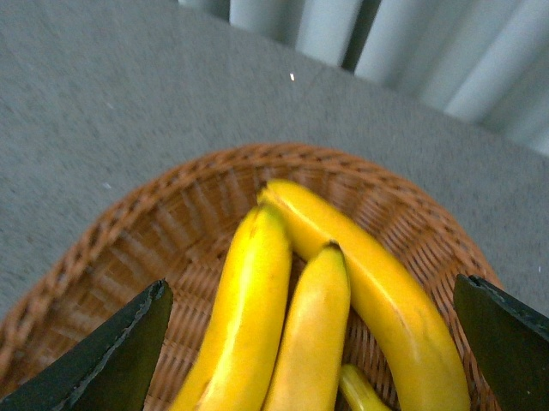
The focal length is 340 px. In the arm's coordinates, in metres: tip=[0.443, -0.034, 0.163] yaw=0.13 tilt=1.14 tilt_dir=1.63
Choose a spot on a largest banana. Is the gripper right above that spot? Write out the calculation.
Largest banana: at (229, 376)
Spot straight below the gripper: (267, 347)
Gap right in the image ≈ -0.017 m
Gap up in the image ≈ -0.014 m
Image right, in the arm's axes = (cos(yaw), sin(yaw)) = (cos(0.13), sin(0.13)) = (0.992, 0.130)
Image up, in the arm's axes = (-sin(yaw), cos(yaw)) = (-0.130, 0.992)
Move = gap right * image right + gap up * image up = -0.017 * (0.992, 0.130) + (-0.014) * (-0.130, 0.992) = (-0.015, -0.016) m
Target = tip + move = (0.443, -0.034) + (-0.015, -0.016) = (0.428, -0.050) m
Length of the move = sqrt((-0.015)^2 + (-0.016)^2) = 0.022 m
Lined up (within 0.02 m)? 0.022 >= 0.02, so no
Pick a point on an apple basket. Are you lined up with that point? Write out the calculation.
Apple basket: at (170, 230)
Spot straight below the gripper: (267, 347)
Gap right in the image ≈ -0.061 m
Gap up in the image ≈ 0.078 m
Image right, in the arm's axes = (cos(yaw), sin(yaw)) = (cos(0.13), sin(0.13)) = (0.992, 0.130)
Image up, in the arm's axes = (-sin(yaw), cos(yaw)) = (-0.130, 0.992)
Move = gap right * image right + gap up * image up = -0.061 * (0.992, 0.130) + 0.078 * (-0.130, 0.992) = (-0.071, 0.069) m
Target = tip + move = (0.443, -0.034) + (-0.071, 0.069) = (0.372, 0.035) m
Length of the move = sqrt((-0.071)^2 + 0.069^2) = 0.099 m
Lined up (within 0.02 m)? 0.099 >= 0.02, so no
